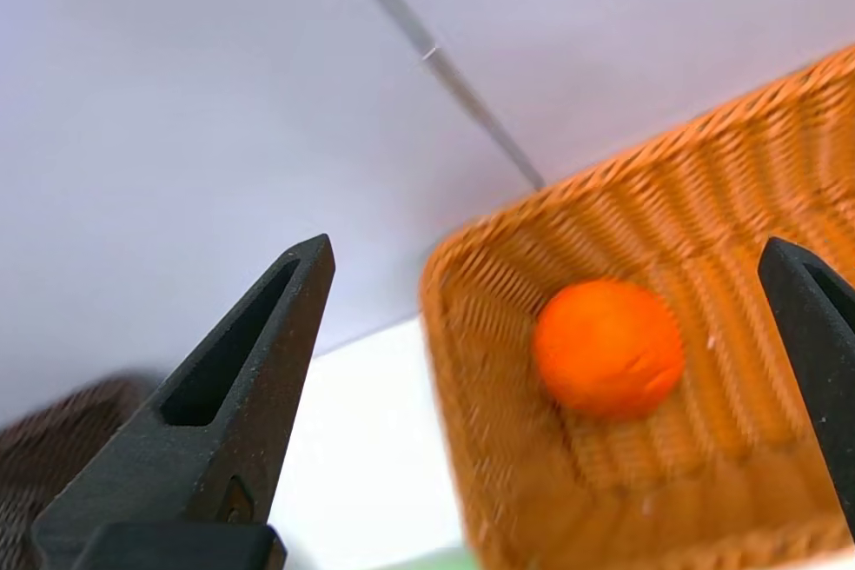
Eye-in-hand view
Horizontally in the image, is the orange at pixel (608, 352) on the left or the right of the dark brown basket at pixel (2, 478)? right
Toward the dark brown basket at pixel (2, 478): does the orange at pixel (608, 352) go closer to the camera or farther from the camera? farther
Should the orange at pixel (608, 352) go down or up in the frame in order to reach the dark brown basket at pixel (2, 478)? down
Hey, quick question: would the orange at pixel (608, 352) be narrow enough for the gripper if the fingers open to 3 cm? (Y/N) N
